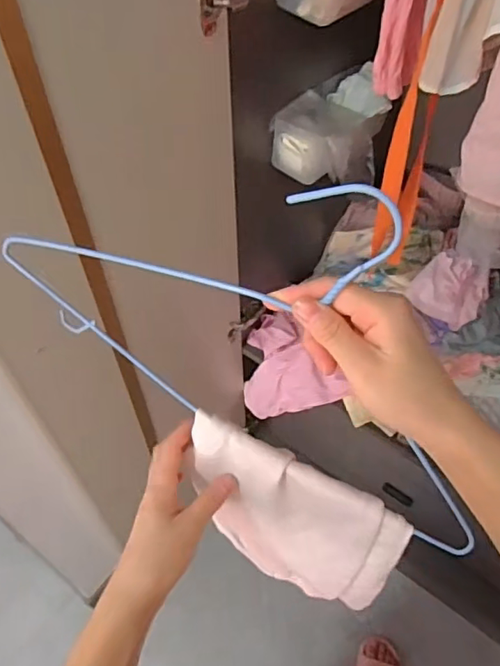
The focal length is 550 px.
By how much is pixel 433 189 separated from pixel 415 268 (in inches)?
10.73

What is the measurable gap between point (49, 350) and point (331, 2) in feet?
1.854

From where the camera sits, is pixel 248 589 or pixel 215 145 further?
pixel 248 589

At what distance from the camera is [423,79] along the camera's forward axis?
629mm

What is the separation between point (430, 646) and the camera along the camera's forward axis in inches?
50.35

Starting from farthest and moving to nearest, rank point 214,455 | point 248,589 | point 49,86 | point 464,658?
point 248,589 → point 464,658 → point 49,86 → point 214,455

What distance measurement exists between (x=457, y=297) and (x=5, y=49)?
82.9cm

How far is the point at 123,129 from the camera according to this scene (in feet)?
2.039

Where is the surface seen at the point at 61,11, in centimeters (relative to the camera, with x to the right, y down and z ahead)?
(-17.1, -29.3, 50.0)

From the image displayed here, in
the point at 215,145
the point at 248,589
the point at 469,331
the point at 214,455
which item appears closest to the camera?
the point at 214,455

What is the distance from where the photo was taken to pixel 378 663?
123.2 centimetres

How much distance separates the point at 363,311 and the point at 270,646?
4.088 ft

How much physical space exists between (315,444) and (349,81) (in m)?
0.934

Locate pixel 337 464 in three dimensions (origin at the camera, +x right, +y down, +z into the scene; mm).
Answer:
(236, 353, 1465)

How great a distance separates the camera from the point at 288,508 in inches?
18.91

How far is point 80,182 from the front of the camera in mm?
614

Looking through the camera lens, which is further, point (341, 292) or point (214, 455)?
point (214, 455)

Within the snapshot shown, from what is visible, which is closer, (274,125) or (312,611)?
(274,125)

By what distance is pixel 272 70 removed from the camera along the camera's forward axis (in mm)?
907

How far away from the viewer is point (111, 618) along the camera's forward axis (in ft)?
1.308

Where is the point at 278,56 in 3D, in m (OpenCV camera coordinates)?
(0.048, -0.454, 0.895)

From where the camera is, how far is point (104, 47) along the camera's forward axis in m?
0.553

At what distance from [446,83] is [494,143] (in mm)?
89
